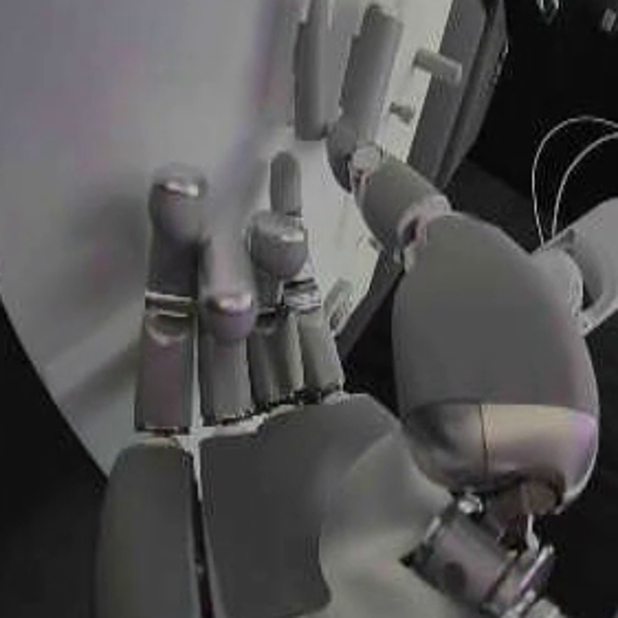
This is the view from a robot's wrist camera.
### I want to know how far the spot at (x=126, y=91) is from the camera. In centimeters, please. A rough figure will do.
It's roughly 7 cm from the lens.

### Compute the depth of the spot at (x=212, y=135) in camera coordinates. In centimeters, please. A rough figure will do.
Around 11 cm.

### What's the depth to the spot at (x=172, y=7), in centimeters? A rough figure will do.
That's 7 cm.

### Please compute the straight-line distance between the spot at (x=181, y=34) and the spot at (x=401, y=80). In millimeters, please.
Around 200 mm, point to point.

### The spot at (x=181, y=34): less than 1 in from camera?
nope

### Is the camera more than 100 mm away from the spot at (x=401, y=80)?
yep

